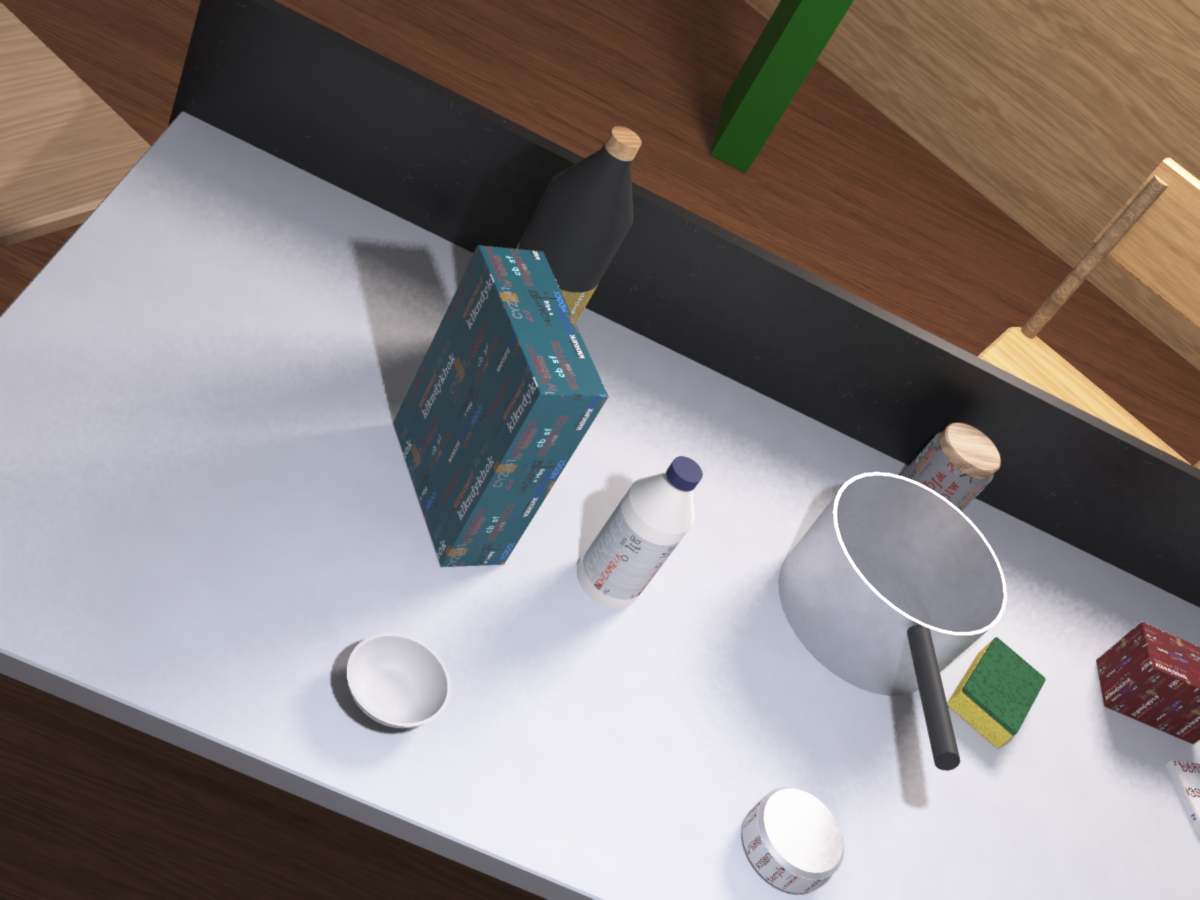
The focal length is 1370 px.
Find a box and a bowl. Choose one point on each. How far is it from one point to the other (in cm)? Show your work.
Box: at (496, 406), depth ≈ 114.7 cm
Bowl: at (398, 680), depth ≈ 113.3 cm
Offset in the image plane ≈ 24.1 cm
Depth offset = 114.7 - 113.3 = 1.4 cm
Total distance = sqrt(offset in the image plane^2 + depth offset^2) = sqrt(24.1^2 + 1.4^2) = 24.1 cm
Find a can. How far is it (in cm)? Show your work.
Location: (793, 840)
Edge pixels: (757, 804), (829, 876)
Apparent span = sqrt((829 - 757)^2 + (876 - 804)^2) = 102 px
Real span ≈ 8.4 cm
Distance from the camera = focal length * real span / apparent span = 1370 * 8.4 / 102 = 112.8 cm
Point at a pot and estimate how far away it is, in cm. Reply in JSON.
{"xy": [912, 575], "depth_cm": 149.0}
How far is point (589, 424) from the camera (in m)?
1.141
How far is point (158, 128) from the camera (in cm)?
255.5
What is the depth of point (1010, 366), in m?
2.369
